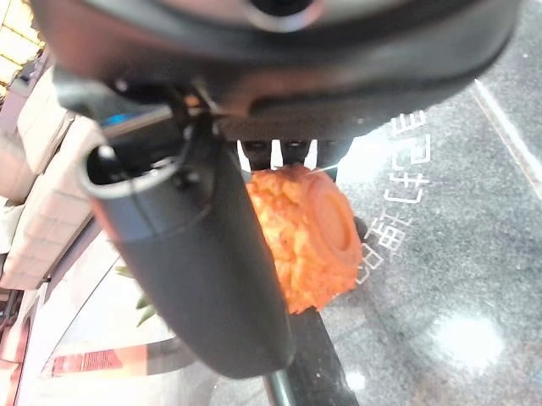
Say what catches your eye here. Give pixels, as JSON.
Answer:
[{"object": "pineapple", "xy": [306, 236]}]

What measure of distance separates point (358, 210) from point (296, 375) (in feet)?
0.392

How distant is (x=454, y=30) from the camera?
0.039 meters

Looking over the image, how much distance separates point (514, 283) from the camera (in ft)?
0.375

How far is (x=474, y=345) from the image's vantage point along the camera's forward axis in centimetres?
11.9

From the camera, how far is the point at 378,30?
39 millimetres

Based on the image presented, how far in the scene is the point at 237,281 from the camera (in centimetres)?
6.1

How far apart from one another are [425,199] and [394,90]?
12.3cm

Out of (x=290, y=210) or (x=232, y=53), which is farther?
(x=290, y=210)

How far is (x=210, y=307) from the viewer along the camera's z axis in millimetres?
60

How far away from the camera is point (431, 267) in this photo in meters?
0.139

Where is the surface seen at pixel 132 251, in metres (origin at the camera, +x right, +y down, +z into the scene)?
(-0.026, 0.008, 0.050)

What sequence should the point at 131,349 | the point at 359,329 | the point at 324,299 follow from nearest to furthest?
the point at 324,299
the point at 359,329
the point at 131,349

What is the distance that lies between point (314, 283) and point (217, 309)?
5.8 centimetres

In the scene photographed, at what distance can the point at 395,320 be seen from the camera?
0.477ft

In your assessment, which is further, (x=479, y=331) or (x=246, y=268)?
(x=479, y=331)

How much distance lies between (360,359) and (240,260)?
0.449 ft

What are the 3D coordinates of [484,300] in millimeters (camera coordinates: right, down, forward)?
(102, 43, 120)
